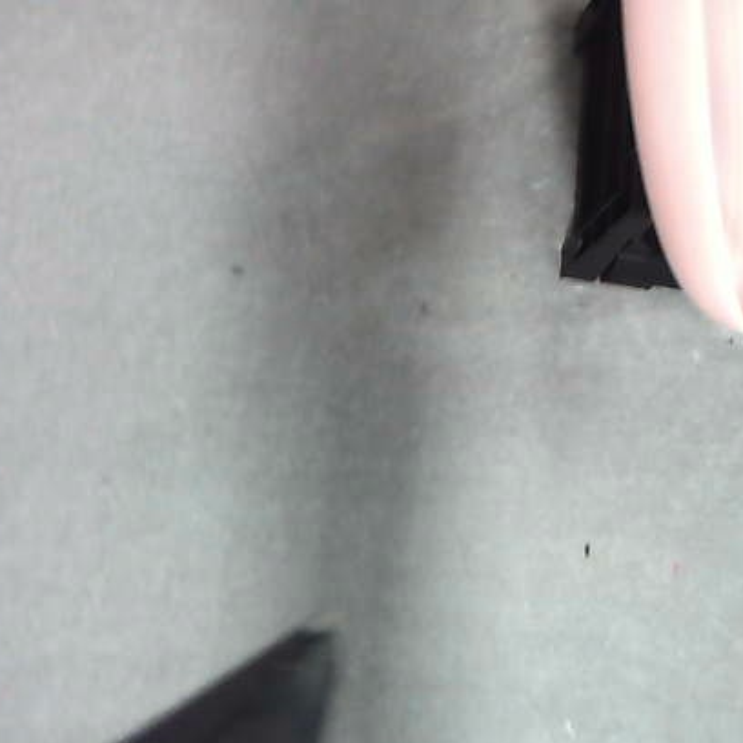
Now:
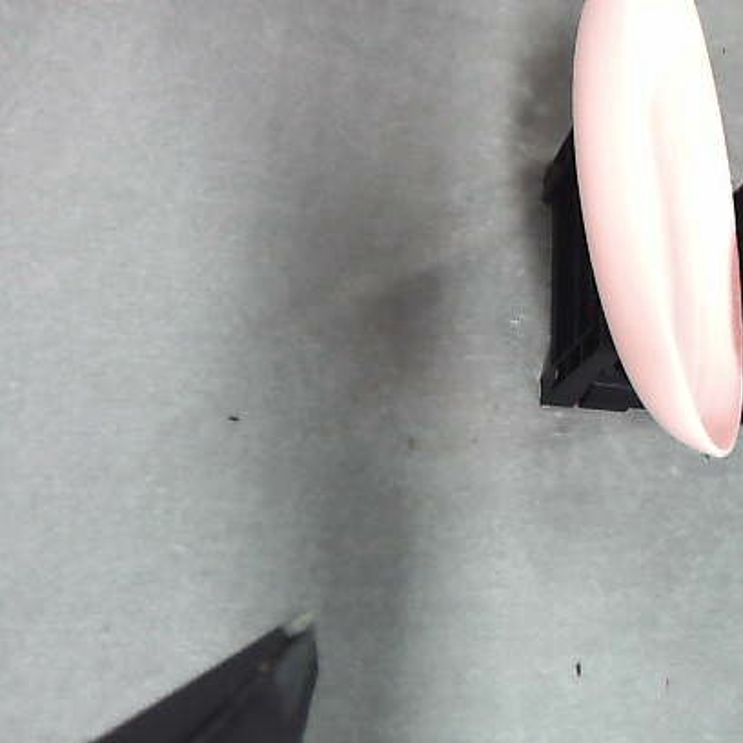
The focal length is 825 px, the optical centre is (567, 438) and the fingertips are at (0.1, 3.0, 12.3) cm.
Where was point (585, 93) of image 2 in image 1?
out of view
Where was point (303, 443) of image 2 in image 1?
[310, 302]
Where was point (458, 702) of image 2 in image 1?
[464, 575]
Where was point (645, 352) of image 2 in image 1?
[681, 219]
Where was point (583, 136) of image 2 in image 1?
out of view
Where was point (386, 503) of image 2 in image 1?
[396, 370]
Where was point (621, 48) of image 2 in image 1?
out of view
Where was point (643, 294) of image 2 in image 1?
[683, 153]
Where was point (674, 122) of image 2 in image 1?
out of view
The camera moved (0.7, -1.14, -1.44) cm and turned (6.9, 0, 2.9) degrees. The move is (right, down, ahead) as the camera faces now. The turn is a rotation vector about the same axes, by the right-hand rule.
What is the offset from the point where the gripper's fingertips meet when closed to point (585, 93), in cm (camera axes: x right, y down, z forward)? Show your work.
Match in image 1: out of view, so can't triangulate
Depth ≈ 25.9 cm
Right of the camera = (x − centre x) × depth / focal length = (585 − 567) × 25.9 / 825 = 0.6 cm
Down from the camera = (y − centre y) × depth / focal length = (93 − 438) × 25.9 / 825 = -10.8 cm
From the fingertips = (right, down, depth) − fingertips = (0.6, -10.8, 25.9) − (0.1, 3.0, 12.3) = (0.5, -13.8, 13.6) cm
Between the fingers? no
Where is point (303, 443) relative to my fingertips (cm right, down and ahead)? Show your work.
Match in image 1: (310, 302)
Lens distortion: small
Corrected for the turn = (310, 302) rotated by (-6.9, 0, -2.9) degrees = (309, 415)
Parallax in y = 415 − 443 = -28 px
Pixels from centre = 415 − 438 = -23 px
Depth = (focal length × move down − pixels from centre × move ahead) / parallax = (825 × (-1.14) − (-23) × (-1.44)) / (-28) = (-940.5 − 33.12) / (-28) = -973.62 / (-28) = 34.8 cm
Right of the camera = (x − centre x) × depth / focal length = (303 − 567) × 34.8 / 825 = -11.1 cm
Down from the camera = (y − centre y) × depth / focal length = (443 − 438) × 34.8 / 825 = 0.2 cm
From the fingertips = (right, down, depth) − fingertips = (-11.1, 0.2, 34.8) − (0.1, 3.0, 12.3) = (-11.2, -2.8, 22.5) cm
Between the fingers? no
